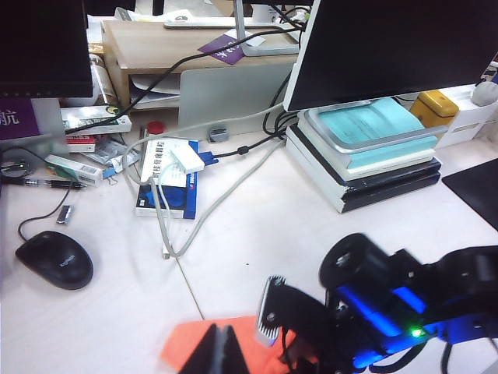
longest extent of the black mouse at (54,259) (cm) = 10.6
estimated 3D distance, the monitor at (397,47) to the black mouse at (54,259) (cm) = 60.4
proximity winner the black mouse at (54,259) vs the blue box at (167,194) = black mouse
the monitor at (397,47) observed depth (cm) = 58.2
